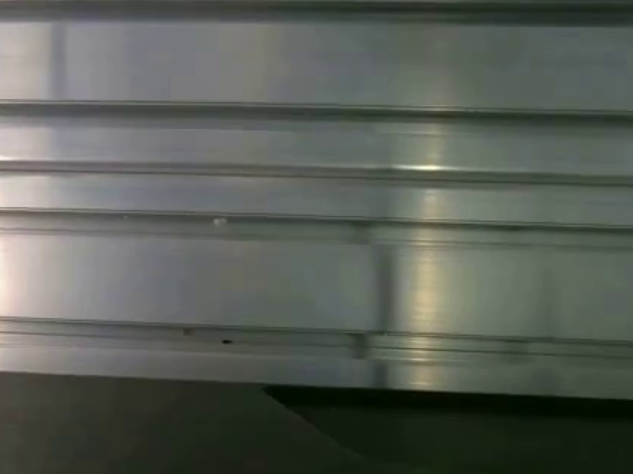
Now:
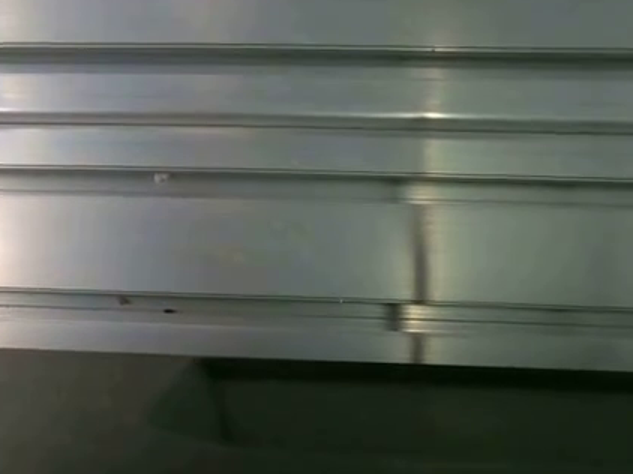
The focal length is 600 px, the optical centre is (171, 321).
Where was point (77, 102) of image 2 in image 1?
[145, 154]
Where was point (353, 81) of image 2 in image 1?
[393, 137]
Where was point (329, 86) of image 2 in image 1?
[371, 141]
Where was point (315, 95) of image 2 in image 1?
[359, 149]
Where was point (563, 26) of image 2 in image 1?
[579, 91]
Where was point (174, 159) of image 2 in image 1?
[232, 205]
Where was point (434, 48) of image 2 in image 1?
[465, 109]
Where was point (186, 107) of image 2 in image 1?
[243, 159]
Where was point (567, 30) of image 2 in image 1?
[583, 95]
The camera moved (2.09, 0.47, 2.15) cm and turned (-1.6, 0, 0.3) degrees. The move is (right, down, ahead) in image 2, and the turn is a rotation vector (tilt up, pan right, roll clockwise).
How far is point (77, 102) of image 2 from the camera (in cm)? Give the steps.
Match in image 1: (145, 154)
Lens distortion: small
With the camera's turn undone = (145, 154) rotated by (1.6, 0, -0.3) degrees = (144, 136)
Parallax in x = 144 − 77 = 67 px
Pixels from centre = 144 − 171 = -27 px
Depth = (focal length × move right − pixels from centre × move ahead) / parallax = (600 × 2.09 − (-27) × 2.15) / 67 = (1254 − (-58.05)) / 67 = 1312.05 / 67 = 19.6 cm
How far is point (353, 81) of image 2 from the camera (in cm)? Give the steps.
Match in image 1: (393, 137)
Lens distortion: small
With the camera's turn undone = (393, 137) rotated by (1.6, 0, -0.3) degrees = (394, 117)
Parallax in x = 394 − 353 = 41 px
Pixels from centre = 394 − 171 = 223 px
Depth = (focal length × move right − pixels from centre × move ahead) / parallax = (600 × 2.09 − 223 × 2.15) / 41 = (1254 − 479.45) / 41 = 774.55 / 41 = 18.9 cm
